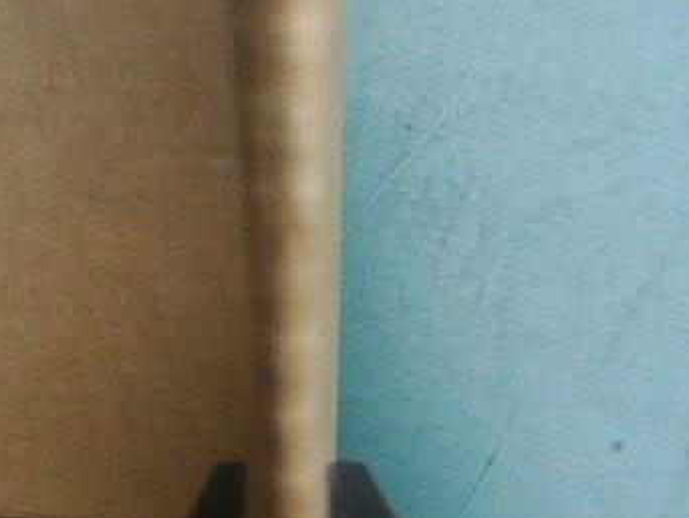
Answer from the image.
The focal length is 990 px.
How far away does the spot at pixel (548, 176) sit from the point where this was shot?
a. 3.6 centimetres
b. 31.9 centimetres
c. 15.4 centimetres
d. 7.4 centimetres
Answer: b. 31.9 centimetres
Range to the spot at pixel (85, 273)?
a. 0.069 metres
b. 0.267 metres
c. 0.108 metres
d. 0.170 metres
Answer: d. 0.170 metres
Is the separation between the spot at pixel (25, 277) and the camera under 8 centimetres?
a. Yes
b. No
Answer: b. No
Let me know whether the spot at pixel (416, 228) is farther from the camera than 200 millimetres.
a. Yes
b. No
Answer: a. Yes
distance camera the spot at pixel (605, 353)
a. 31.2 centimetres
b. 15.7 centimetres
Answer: a. 31.2 centimetres
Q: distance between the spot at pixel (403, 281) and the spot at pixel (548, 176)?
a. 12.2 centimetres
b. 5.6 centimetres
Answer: b. 5.6 centimetres
